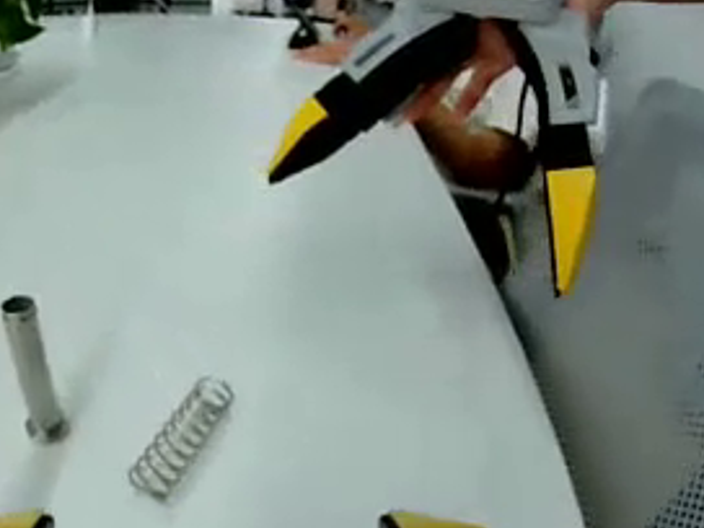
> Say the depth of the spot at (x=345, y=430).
20.3 cm.
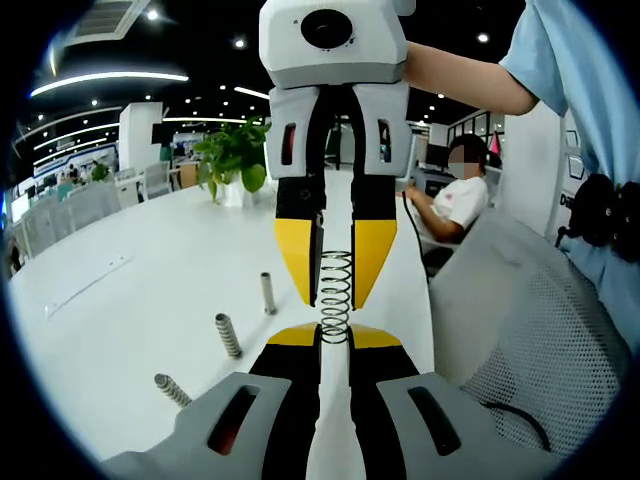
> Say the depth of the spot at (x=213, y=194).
62.8 cm.
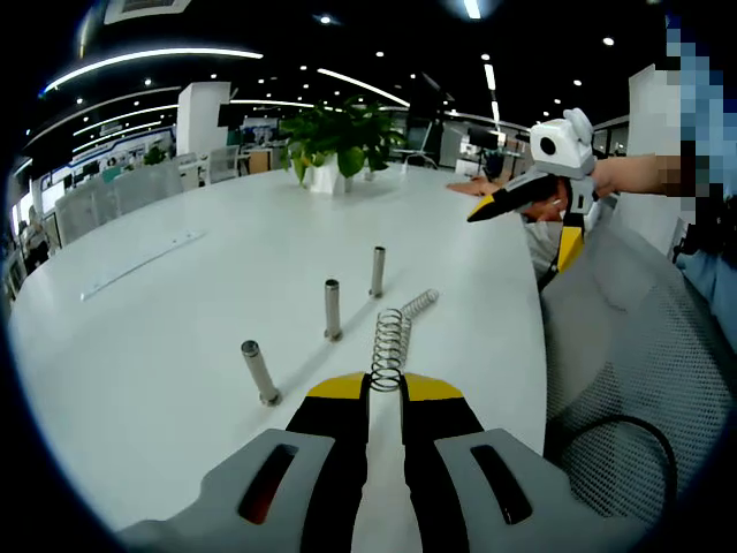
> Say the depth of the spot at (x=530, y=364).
19.3 cm.
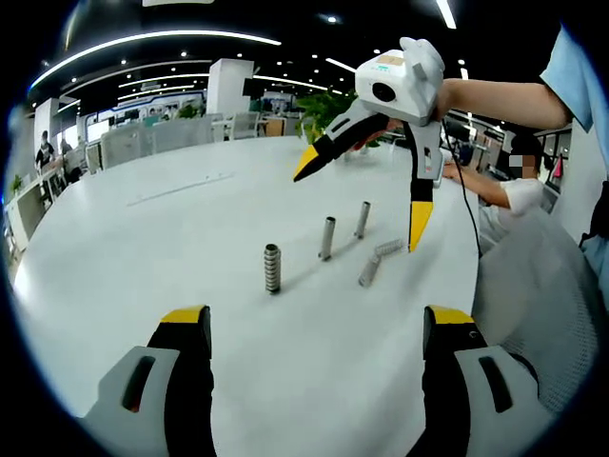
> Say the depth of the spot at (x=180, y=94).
385.6 cm.
